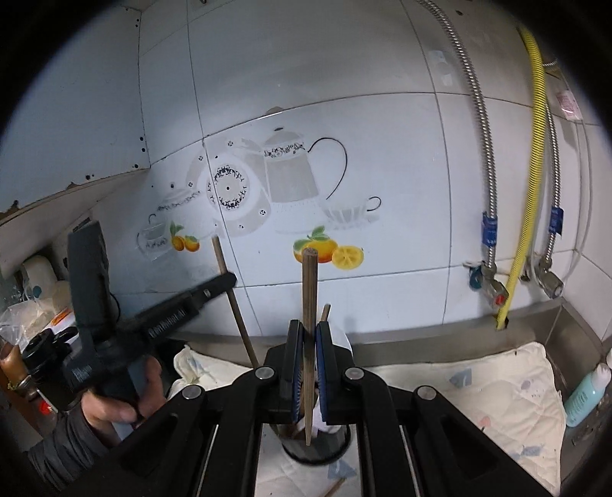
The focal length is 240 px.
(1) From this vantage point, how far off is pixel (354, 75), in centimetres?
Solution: 22.2 cm
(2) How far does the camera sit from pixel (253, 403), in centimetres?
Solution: 6.4 cm
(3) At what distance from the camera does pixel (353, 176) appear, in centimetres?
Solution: 28.1 cm
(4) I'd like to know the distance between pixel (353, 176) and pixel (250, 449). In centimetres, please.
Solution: 29.4 cm
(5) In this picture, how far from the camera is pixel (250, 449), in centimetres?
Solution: 4.7 cm
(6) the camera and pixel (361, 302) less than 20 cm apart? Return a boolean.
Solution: False
